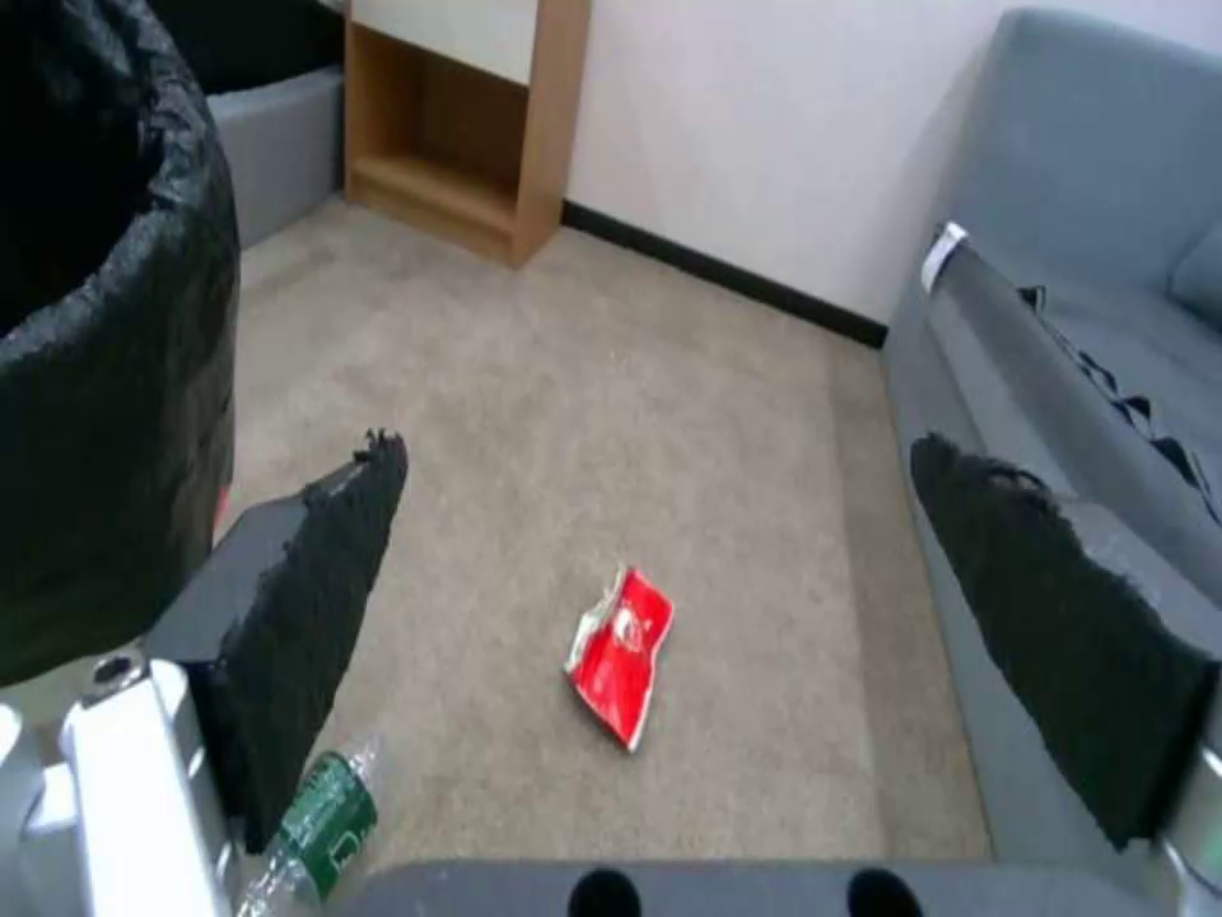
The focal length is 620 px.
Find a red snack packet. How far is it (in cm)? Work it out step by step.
Position in the image: (621, 632)
Edge pixels: (573, 644), (654, 665)
Apparent size = √((654 − 573)² + (665 − 644)²) = 84 px
Physical size ≈ 8.8 cm
Depth = focal length × physical size ÷ apparent size = 620 × 8.8 ÷ 84 = 65.0 cm
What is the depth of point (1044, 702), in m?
0.091
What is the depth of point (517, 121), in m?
1.454
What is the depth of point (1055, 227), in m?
1.170
